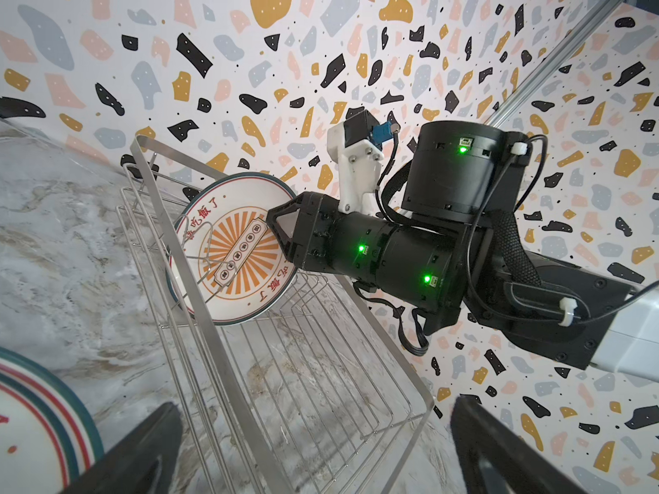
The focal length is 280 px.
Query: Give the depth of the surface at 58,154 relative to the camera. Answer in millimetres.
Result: 356 mm.
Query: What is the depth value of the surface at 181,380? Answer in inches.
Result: 10.4 in.
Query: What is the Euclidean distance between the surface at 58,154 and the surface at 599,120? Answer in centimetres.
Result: 109.6 cm.
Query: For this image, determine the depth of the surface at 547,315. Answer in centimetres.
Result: 17.4 cm.
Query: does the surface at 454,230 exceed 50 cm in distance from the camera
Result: No.
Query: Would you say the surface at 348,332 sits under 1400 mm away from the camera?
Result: Yes.
